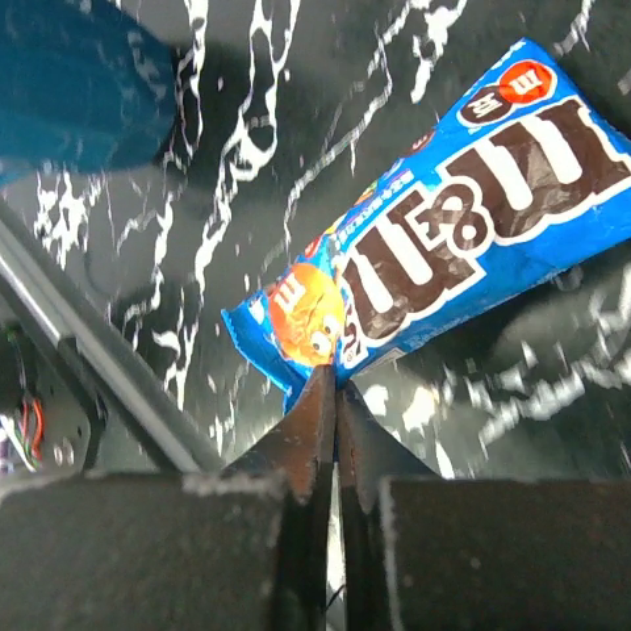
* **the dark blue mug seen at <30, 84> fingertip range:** 0.15 m
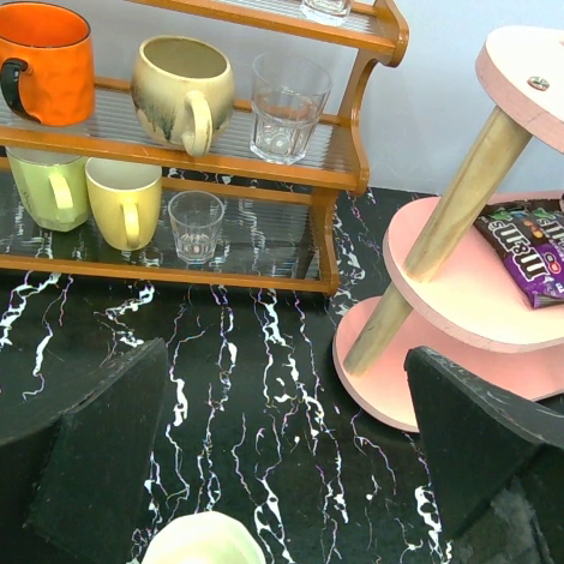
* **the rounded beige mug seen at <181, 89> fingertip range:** 0.35 m
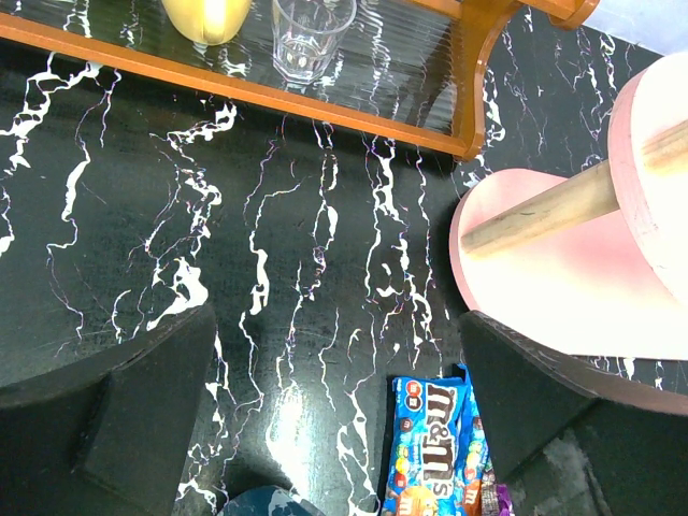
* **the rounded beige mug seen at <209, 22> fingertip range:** 0.28 m
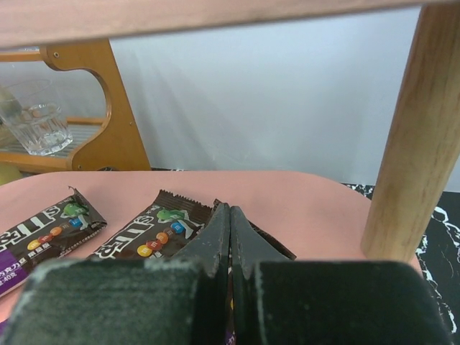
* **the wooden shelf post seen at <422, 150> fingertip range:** 0.09 m
